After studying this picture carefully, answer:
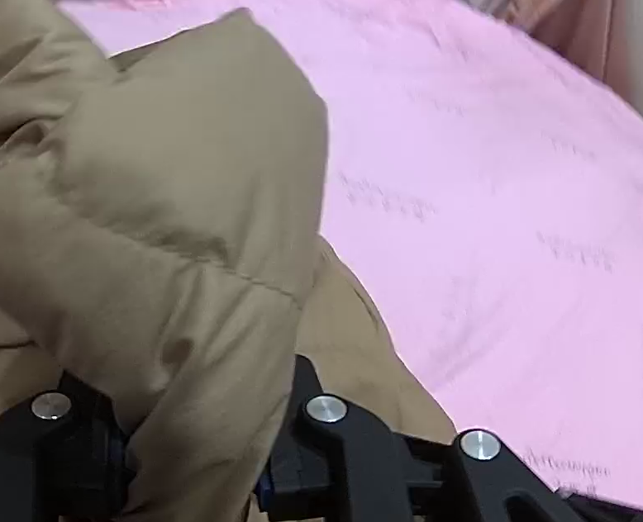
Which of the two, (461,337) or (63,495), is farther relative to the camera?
(461,337)

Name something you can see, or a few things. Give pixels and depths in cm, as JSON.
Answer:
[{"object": "pink sheet", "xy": [520, 204], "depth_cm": 50.1}, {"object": "tan quilted puffer jacket", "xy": [66, 220], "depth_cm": 6.6}]

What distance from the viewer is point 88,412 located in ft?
0.245

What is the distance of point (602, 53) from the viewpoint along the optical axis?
36.57 inches

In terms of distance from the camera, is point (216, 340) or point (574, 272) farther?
point (574, 272)

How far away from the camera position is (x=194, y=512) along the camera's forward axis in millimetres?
74

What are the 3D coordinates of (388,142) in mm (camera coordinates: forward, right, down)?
(531, 74, -123)

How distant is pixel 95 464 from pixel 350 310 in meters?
0.239

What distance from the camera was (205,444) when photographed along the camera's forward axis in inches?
2.71

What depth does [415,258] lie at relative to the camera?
413 millimetres

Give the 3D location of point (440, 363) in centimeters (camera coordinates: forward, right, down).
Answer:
(34.4, 8.5, 7.2)

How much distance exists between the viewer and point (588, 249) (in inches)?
18.73

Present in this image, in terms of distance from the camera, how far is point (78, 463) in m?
0.067

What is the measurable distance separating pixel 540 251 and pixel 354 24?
0.487 meters

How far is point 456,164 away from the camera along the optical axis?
529 millimetres

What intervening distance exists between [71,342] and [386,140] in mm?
499

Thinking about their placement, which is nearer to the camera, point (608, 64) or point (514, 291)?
point (514, 291)

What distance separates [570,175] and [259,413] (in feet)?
1.994
